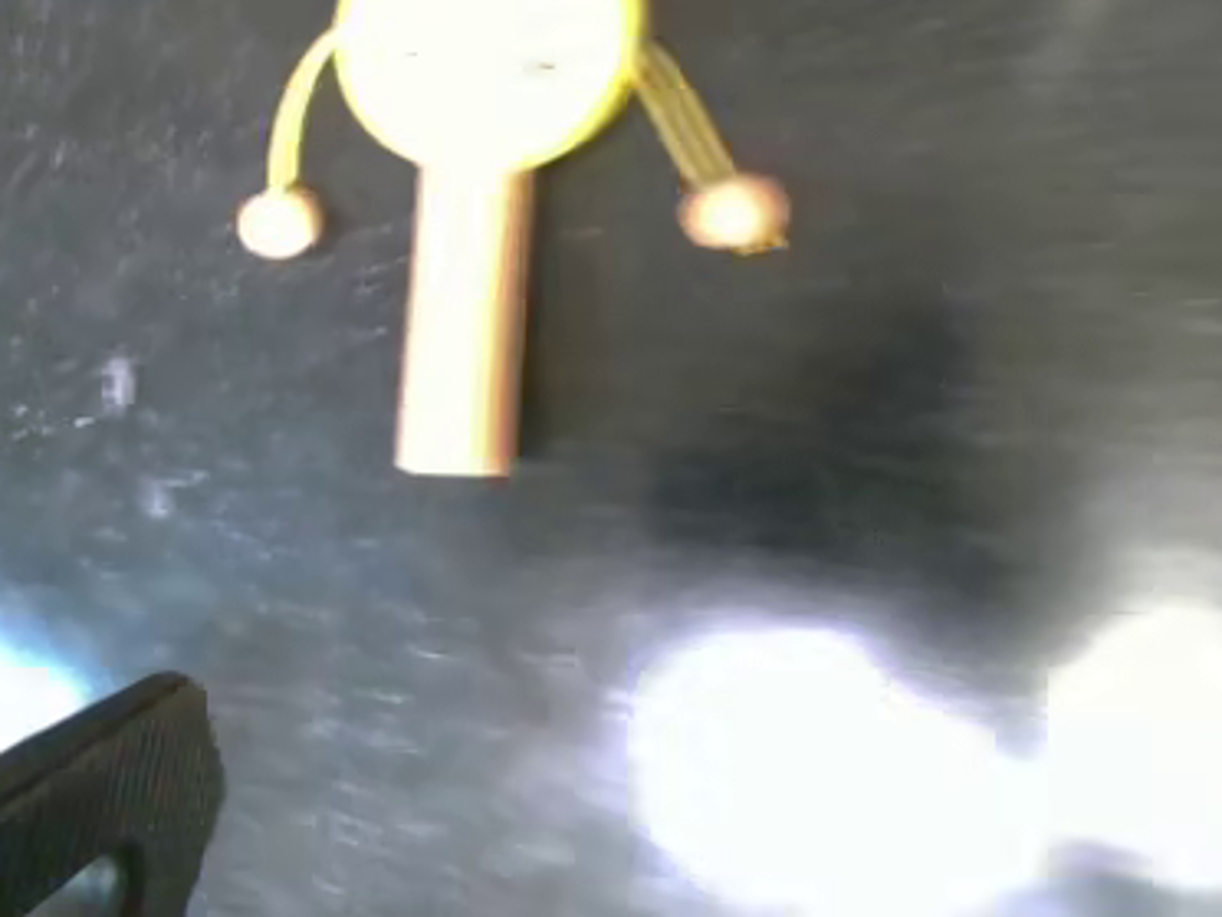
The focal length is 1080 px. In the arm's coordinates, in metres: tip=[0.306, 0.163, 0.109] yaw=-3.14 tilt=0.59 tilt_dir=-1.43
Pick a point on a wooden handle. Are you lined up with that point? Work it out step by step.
Wooden handle: at (458, 402)
Going straight down, the gripper lands at: (830, 526)
Error right in the picture: about -0.066 m
Error up in the picture: about 0.023 m
Picture right, in the arm's axes = (cos(yaw), sin(yaw)) = (cos(-3.14), sin(-3.14)) = (-1.000, -0.002)
Picture up, in the arm's axes = (-sin(yaw), cos(yaw)) = (0.002, -1.000)
Move = error right * picture right + error up * picture up = -0.066 * (-1.000, -0.002) + 0.023 * (0.002, -1.000) = (0.066, -0.023) m
New position = tip + move = (0.306, 0.163) + (0.066, -0.023) = (0.372, 0.140) m
Distance to move = sqrt(0.066^2 + (-0.023)^2) = 0.070 m
Lined up (within 0.02 m)? 0.070 >= 0.02, so no
